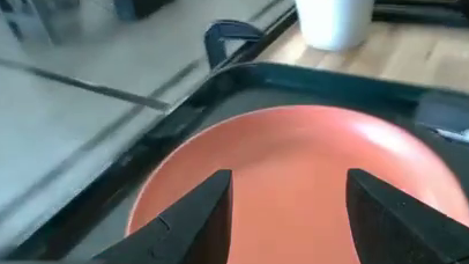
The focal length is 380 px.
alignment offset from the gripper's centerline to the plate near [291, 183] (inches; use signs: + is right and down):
(1, 4)
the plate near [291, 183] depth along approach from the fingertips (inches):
8
